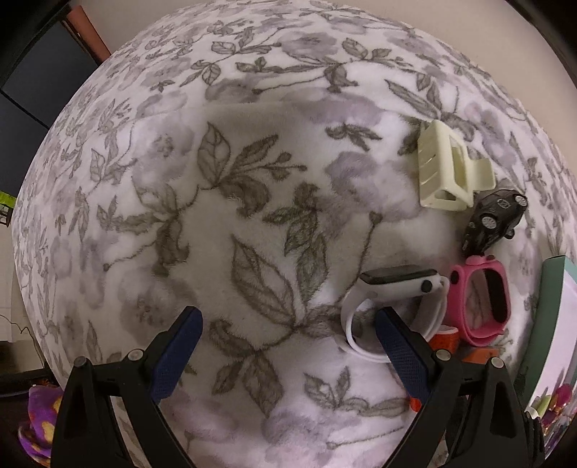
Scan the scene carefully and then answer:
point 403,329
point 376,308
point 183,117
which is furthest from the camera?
point 183,117

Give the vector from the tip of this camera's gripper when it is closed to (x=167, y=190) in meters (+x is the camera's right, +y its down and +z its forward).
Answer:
(-0.082, -0.074, 0.002)

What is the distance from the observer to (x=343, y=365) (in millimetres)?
106

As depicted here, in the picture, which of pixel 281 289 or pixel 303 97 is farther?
pixel 303 97

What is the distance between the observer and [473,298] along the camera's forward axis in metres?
0.10

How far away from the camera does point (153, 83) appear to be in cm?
16.4

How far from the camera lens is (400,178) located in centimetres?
12.1

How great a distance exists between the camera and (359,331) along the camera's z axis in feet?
0.36

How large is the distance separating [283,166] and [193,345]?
0.11m

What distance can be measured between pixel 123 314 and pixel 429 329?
190 millimetres

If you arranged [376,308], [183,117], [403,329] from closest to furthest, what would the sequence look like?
1. [403,329]
2. [376,308]
3. [183,117]

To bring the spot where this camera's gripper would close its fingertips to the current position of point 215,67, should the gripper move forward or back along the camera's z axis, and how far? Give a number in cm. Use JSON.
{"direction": "forward", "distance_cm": 2.5}

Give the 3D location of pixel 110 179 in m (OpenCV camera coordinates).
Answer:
(-0.154, -0.059, 0.141)

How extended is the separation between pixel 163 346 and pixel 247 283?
2.25 inches

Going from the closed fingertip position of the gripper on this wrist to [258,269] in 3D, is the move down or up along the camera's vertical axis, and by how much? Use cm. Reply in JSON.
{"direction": "up", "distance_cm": 2.3}

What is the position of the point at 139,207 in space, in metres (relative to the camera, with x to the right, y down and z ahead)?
(-0.107, -0.029, 0.132)

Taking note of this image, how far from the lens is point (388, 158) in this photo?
0.12 metres

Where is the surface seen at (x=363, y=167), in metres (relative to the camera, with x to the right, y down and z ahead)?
(0.047, -0.049, 0.124)

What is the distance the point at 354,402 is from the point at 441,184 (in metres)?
0.13

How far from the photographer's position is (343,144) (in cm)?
12.8

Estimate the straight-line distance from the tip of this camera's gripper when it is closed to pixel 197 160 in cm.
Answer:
11.2

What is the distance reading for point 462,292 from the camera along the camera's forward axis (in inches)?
3.54

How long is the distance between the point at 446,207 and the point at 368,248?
0.198 feet

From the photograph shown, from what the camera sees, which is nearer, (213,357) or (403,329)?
(403,329)

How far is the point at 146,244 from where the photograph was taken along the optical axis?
12.7 centimetres

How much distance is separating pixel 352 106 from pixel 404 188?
0.07 meters

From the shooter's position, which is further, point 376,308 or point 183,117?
point 183,117
